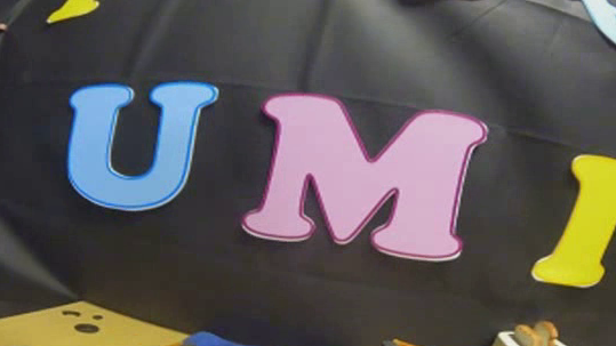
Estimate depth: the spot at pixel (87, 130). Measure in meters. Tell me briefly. Roughly 0.716 meters.
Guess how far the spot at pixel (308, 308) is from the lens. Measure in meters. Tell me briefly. That's 0.633 meters.
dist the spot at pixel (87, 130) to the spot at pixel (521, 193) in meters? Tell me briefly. They're about 0.916 meters apart.
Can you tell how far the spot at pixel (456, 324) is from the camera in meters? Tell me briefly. Depth: 0.582 meters.
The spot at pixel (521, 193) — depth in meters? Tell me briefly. About 0.600 meters.
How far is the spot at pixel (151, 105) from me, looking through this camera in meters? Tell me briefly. The depth is 0.719 meters.
